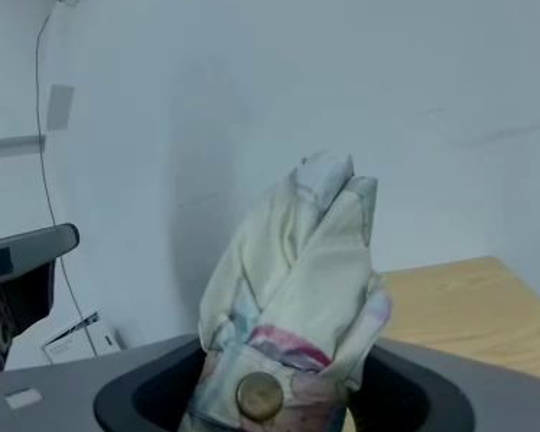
What's the camera depth reading for the spot at x=244, y=270? I need it in centimeters. Use a full sentence. Answer: The z-distance from the camera to the spot at x=244, y=270 is 9.2 centimeters.
The brass snap is how far from the camera? I need it in centimeters. Tell me briefly. Answer: The scene depth at the brass snap is 5.9 centimeters.
